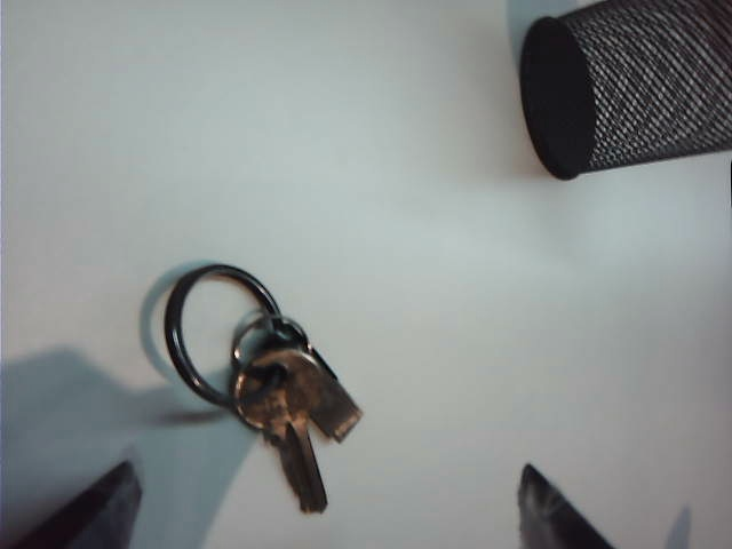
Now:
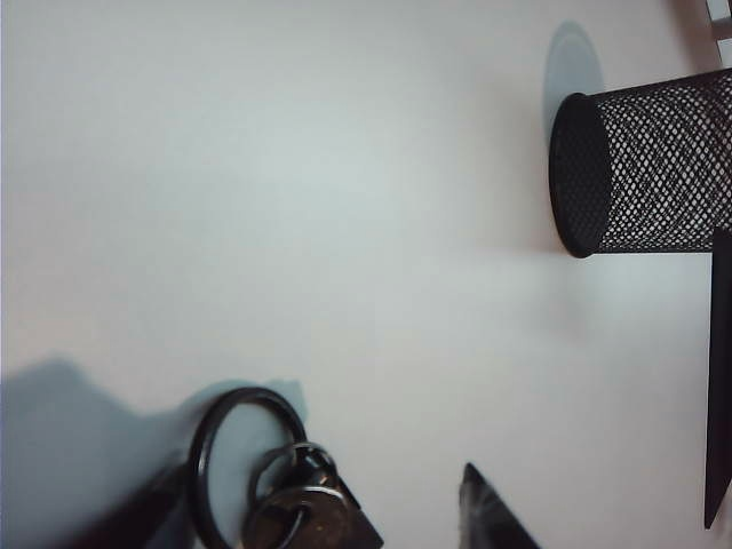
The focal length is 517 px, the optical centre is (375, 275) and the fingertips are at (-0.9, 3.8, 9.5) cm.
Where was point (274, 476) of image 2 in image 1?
[256, 347]
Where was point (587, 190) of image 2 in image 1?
[567, 108]
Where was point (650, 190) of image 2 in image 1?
[634, 107]
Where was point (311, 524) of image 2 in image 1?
[288, 382]
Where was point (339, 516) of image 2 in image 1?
[312, 377]
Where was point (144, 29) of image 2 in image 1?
out of view
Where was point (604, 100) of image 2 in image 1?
[577, 23]
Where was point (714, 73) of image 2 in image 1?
out of view
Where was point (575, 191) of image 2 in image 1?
[554, 110]
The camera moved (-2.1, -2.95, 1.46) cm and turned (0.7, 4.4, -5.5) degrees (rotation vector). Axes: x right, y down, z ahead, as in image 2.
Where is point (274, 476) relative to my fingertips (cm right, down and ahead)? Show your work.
Same point in image 1: (256, 347)
Lens distortion: small
Corrected for the turn = (256, 347) rotated by (-0.7, -4.4, 5.5) degrees = (206, 341)
Parallax in y = 341 − 476 = -135 px
Pixels from centre = 341 − 275 = 66 px
Depth = (focal length × move down − pixels from centre × move ahead) ÷ parallax = (517 × (-2.95) − 66 × 1.46) ÷ (-135) = (-1525.15 − 96.36) ÷ (-135) = -1621.51 ÷ (-135) = 12.0 cm
Right of the camera = (x − centre x) × depth ÷ focal length = (274 − 375) × 12.0 ÷ 517 = -2.3 cm
Down from the camera = (y − centre y) × depth ÷ focal length = (476 − 275) × 12.0 ÷ 517 = 4.7 cm
From the fingertips = (right, down, depth) − fingertips = (-2.3, 4.7, 12.0) − (-0.9, 3.8, 9.5) = (-1.4, 0.9, 2.5) cm
Would the fingertips close on that exact spot? no
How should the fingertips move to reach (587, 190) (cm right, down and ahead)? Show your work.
Same point in image 1: (567, 108)
Lens distortion: small
Corrected for the turn = (567, 108) rotated by (-0.7, -4.4, 5.5) degrees = (537, 136)
Parallax in y = 136 − 190 = -54 px
Pixels from centre = 136 − 275 = -139 px
Depth = (focal length × move down − pixels from centre × move ahead) ÷ parallax = (517 × (-2.95) − (-139) × 1.46) ÷ (-54) = (-1525.15 − (-202.94)) ÷ (-54) = -1322.21 ÷ (-54) = 24.5 cm
Right of the camera = (x − centre x) × depth ÷ focal length = (587 − 375) × 24.5 ÷ 517 = 10.0 cm
Down from the camera = (y − centre y) × depth ÷ focal length = (190 − 275) × 24.5 ÷ 517 = -4.0 cm
From the fingertips = (right, down, depth) − fingertips = (10.0, -4.0, 24.5) − (-0.9, 3.8, 9.5) = (10.9, -7.8, 15.0) cm
Would the fingertips close on that exact spot? no
